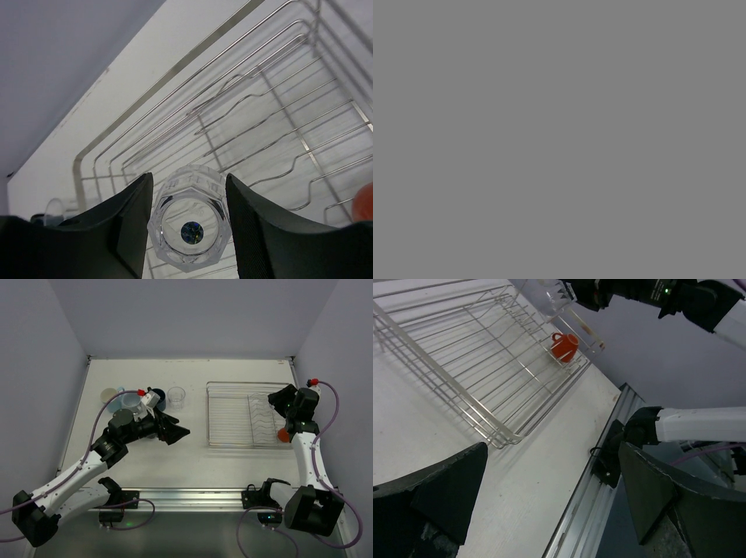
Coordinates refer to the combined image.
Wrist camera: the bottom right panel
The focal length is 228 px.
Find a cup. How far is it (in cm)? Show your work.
Position in the image: (564, 346)
Edge pixels: (564, 362), (565, 334)
Apparent size = √((565 - 564)² + (362 - 334)²) = 28 px
Actual size ≈ 7.0 cm
Depth = focal length × actual size / apparent size = 228 × 7.0 / 28 = 57.0 cm
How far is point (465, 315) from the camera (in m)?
0.519
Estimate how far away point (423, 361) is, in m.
0.371
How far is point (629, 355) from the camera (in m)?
0.721
